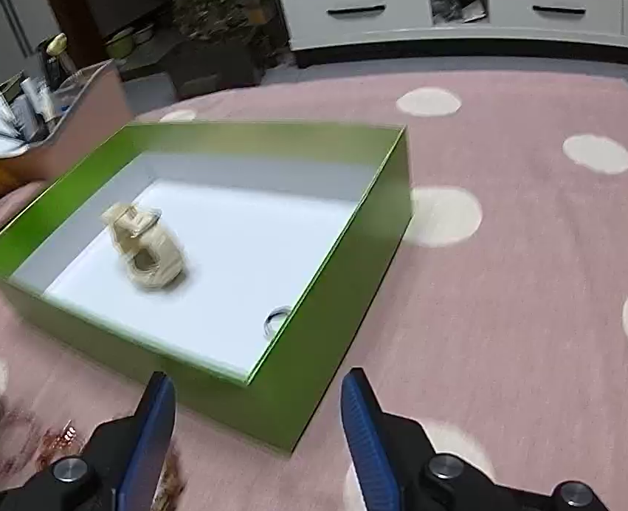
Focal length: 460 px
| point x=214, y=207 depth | 395 millimetres |
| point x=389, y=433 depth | 91 millimetres |
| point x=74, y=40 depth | 2245 millimetres |
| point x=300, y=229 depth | 351 millimetres |
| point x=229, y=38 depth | 1722 millimetres |
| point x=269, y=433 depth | 203 millimetres |
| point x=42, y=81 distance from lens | 497 millimetres |
